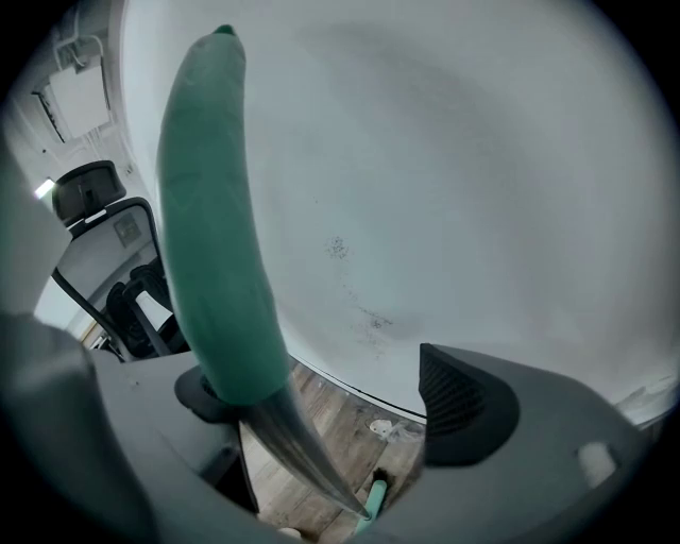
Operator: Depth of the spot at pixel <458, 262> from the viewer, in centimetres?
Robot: Around 6.5 cm.
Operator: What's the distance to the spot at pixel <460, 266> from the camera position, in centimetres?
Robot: Approximately 6.5 cm.
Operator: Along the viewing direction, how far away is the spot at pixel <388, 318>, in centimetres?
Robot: The depth is 12.2 cm.
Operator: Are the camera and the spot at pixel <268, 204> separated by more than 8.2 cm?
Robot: Yes
